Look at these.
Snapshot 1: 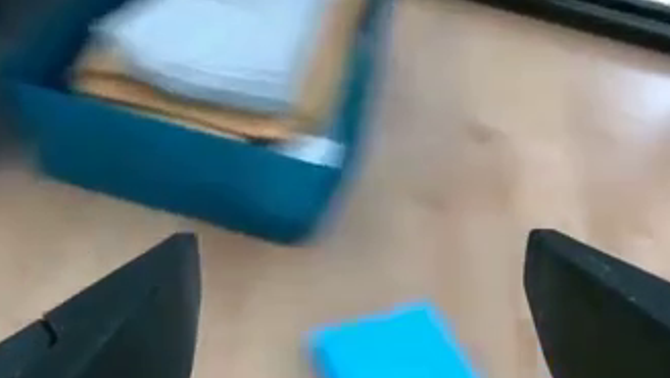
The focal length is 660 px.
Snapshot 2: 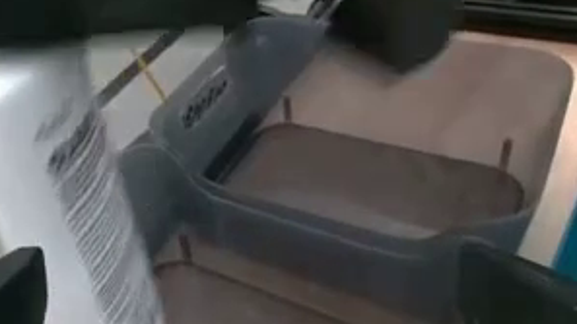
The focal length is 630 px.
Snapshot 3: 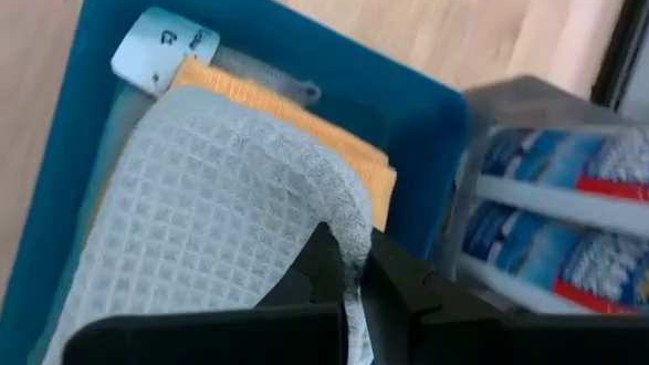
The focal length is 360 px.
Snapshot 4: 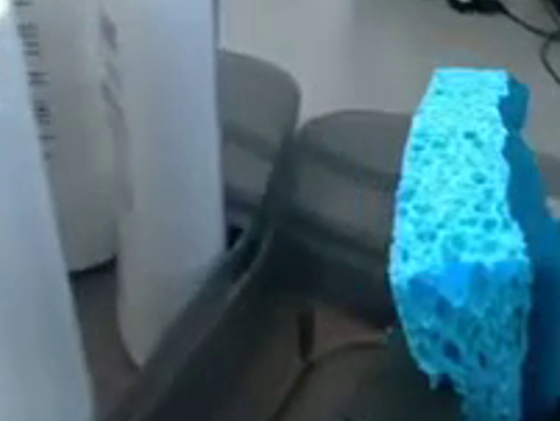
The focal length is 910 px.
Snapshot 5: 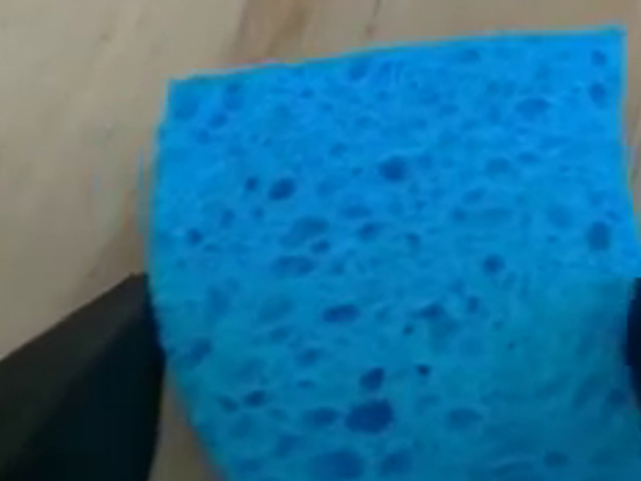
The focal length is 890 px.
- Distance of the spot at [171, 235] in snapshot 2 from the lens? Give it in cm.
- 35.4cm
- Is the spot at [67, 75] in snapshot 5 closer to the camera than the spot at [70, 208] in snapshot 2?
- Yes
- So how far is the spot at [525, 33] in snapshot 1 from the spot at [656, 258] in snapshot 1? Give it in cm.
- 26.5cm
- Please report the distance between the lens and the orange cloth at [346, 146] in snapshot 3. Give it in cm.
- 18.3cm
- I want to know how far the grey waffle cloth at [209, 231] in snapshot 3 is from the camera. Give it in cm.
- 12.9cm
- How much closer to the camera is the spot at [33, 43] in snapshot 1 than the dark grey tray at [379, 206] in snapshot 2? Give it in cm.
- 5.6cm
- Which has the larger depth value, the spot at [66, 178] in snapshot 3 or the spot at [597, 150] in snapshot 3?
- The spot at [597, 150] in snapshot 3
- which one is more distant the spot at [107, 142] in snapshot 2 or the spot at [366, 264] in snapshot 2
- The spot at [366, 264] in snapshot 2
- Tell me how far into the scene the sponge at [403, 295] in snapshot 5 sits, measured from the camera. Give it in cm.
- 10.0cm
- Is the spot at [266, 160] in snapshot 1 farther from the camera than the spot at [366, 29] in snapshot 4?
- No
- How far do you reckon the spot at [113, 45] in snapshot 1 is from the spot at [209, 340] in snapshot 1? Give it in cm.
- 15.9cm
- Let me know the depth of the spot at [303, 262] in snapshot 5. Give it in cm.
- 10.0cm
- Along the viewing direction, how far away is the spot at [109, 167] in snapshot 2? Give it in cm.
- 21.0cm
